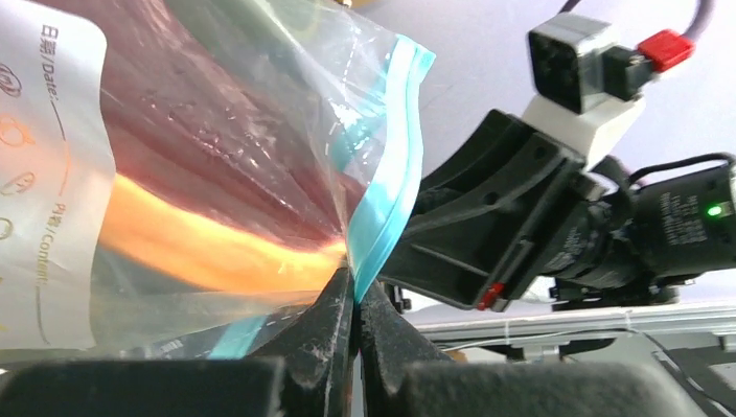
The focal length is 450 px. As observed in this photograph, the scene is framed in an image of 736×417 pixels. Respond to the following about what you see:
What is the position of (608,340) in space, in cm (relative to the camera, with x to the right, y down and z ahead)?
(43.5, 23.8, 80.9)

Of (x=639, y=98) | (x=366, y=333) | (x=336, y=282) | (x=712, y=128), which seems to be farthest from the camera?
(x=712, y=128)

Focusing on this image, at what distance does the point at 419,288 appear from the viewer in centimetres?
24.2

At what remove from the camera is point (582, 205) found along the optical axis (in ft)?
0.753

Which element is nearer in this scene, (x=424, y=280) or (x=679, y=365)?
(x=424, y=280)

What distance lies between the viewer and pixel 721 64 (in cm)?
66.2

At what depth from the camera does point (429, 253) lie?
9.27 inches

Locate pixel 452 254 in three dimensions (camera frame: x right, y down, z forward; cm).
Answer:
(4.4, 2.4, 23.9)

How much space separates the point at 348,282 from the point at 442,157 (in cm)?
68.8

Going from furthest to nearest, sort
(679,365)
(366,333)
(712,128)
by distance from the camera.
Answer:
(679,365) > (712,128) > (366,333)

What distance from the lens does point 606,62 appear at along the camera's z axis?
0.222 meters

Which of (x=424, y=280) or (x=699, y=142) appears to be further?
(x=699, y=142)

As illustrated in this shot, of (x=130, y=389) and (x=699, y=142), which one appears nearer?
(x=130, y=389)

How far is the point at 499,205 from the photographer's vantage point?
0.725ft

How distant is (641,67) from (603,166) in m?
0.071

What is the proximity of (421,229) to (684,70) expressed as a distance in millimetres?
665

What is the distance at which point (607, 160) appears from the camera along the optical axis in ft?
0.896

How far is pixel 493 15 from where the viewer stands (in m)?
0.696

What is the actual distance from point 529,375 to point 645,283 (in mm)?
329

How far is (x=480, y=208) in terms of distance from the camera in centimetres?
22.2

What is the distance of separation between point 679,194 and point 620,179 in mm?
34

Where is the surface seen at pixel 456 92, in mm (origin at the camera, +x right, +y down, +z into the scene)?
(145, -190, 748)

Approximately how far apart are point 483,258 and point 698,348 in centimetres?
76.9
